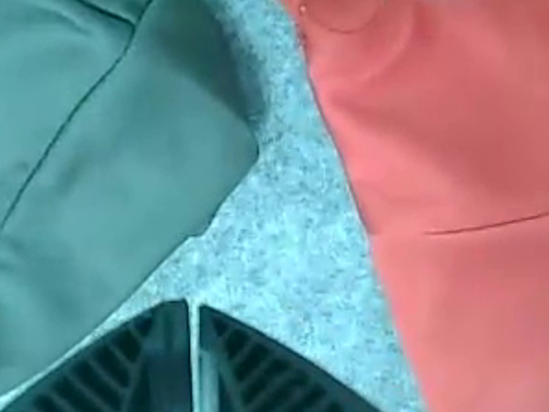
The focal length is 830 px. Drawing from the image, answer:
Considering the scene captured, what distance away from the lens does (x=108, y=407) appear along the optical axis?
0.106 meters

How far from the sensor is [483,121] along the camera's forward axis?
8.02 inches

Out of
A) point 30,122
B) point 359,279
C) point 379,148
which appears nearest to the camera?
point 30,122

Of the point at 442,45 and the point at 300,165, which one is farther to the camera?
the point at 300,165

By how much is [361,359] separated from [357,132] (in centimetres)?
7.2

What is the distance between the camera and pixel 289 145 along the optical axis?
21.2 centimetres

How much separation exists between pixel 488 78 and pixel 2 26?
112 millimetres

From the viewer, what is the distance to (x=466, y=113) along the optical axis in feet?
0.661

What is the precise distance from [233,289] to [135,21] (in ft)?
0.277

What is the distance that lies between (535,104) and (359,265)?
0.060m

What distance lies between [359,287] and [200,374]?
0.108 m

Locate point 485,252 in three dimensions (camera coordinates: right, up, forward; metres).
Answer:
(0.055, -0.012, 0.223)

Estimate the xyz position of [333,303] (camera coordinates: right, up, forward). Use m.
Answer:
(0.016, -0.027, 0.228)

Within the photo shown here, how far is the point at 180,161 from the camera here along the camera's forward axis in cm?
18.6

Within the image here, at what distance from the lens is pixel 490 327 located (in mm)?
231

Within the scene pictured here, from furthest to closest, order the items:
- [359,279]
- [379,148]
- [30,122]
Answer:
[359,279], [379,148], [30,122]

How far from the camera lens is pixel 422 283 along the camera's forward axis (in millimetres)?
224

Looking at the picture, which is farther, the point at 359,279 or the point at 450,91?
the point at 359,279

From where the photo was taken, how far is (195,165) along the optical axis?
0.187 m

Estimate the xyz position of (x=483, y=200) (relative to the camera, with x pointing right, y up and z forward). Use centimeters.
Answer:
(5.3, 0.1, 21.4)

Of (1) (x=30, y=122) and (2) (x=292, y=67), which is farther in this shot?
(2) (x=292, y=67)

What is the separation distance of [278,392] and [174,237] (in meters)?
0.088

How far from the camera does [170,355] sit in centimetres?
12.2
